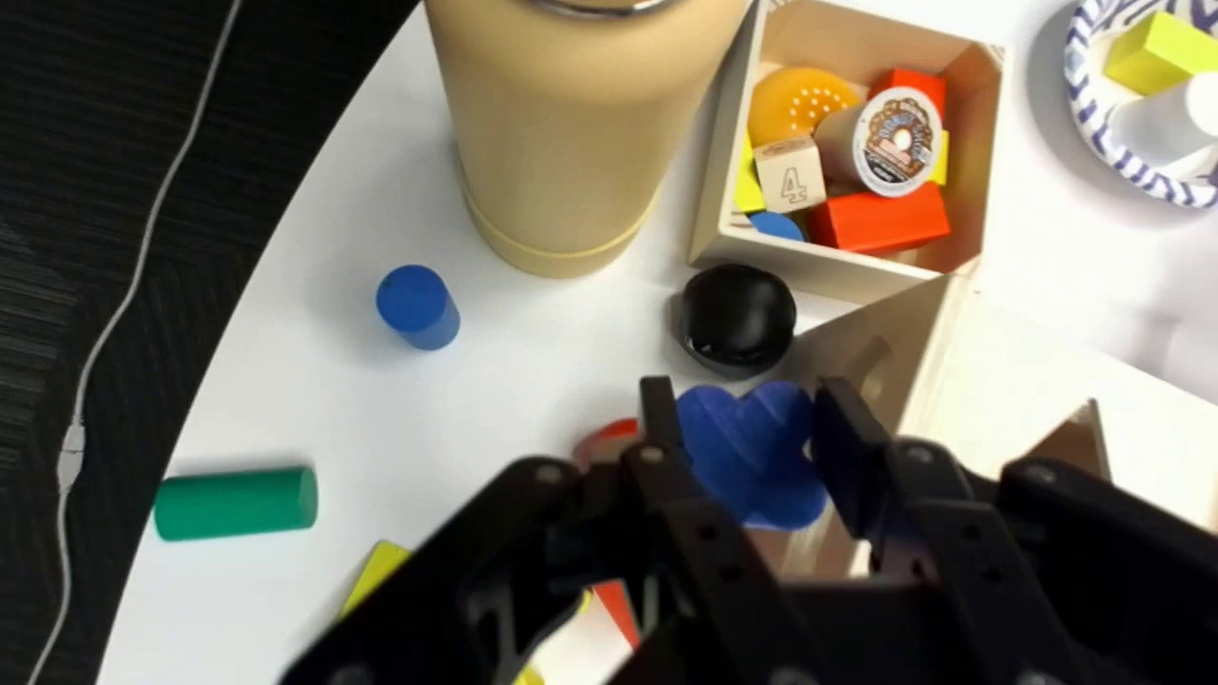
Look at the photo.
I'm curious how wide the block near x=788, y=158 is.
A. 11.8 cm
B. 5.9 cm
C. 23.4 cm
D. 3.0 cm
D
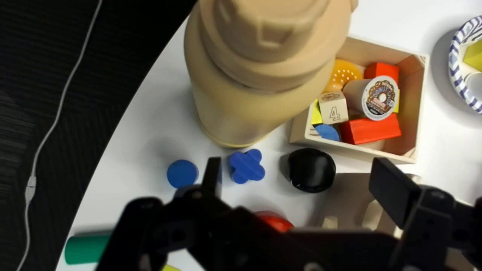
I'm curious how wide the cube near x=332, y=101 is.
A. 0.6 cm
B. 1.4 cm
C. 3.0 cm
C
